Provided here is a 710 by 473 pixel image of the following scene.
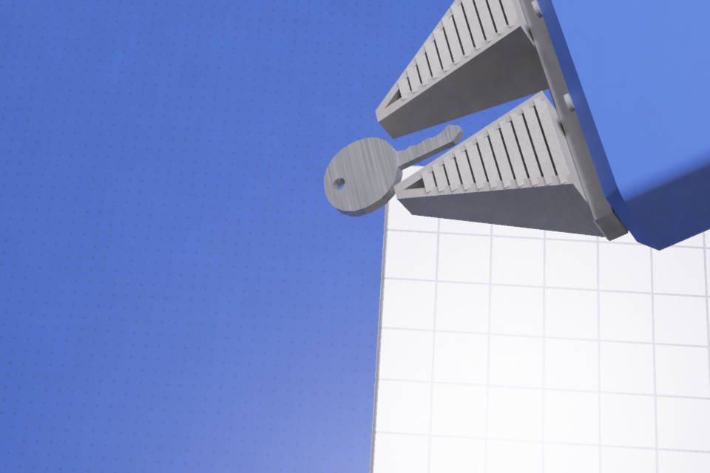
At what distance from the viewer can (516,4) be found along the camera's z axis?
16.24 inches

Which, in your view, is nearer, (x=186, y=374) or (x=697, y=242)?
(x=697, y=242)

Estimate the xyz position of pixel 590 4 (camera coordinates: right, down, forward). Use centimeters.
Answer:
(6.2, -6.1, 39.2)

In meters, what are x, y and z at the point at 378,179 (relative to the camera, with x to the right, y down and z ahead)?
(0.007, -0.016, 0.419)

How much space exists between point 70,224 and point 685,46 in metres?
1.22

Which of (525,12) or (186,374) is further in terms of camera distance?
(186,374)

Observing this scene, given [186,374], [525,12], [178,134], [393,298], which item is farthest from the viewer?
[178,134]

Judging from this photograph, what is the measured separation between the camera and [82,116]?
1.59 m

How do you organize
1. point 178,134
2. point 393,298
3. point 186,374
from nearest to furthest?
point 393,298 → point 186,374 → point 178,134

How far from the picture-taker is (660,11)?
0.38 m

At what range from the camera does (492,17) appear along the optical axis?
0.41m

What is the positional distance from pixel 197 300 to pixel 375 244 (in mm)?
189

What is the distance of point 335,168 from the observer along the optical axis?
428mm

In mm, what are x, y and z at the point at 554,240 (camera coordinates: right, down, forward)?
(102, 2, 762)

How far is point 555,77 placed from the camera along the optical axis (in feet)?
1.31

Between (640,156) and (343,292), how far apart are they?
3.759ft

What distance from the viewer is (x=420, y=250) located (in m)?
0.76

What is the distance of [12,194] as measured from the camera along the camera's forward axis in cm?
155.1

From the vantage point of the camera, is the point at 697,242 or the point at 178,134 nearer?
the point at 697,242

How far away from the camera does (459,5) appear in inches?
16.55

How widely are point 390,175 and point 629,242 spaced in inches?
14.50

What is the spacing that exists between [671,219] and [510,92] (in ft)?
0.24

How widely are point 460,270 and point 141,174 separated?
2.813 ft
